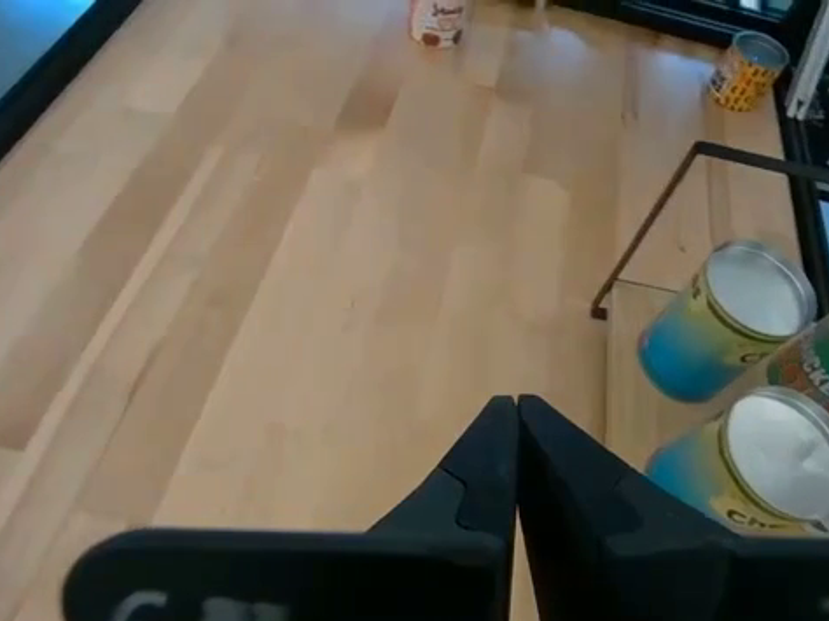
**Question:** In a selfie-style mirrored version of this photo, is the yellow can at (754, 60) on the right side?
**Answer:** No

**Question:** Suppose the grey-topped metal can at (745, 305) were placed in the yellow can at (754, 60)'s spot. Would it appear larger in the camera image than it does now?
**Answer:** No

